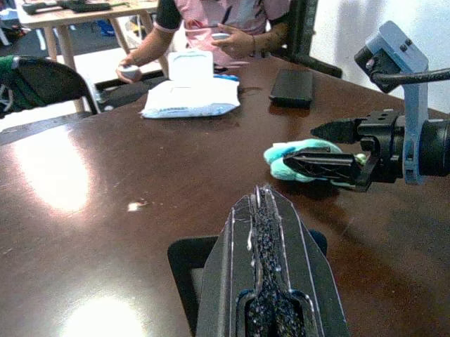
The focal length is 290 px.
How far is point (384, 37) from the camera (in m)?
0.20
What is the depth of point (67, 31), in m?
1.14
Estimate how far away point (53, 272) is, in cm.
26.5
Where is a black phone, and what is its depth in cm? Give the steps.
Pixel: (292, 87)
Opposite edges: (273, 86), (312, 90)
Size in pixels = √((312 - 273)² + (90 - 86)²) = 39 px
Physical size ≈ 7.3 cm
Distance = focal length × physical size / size in pixels = 290 × 7.3 / 39 = 54.3 cm
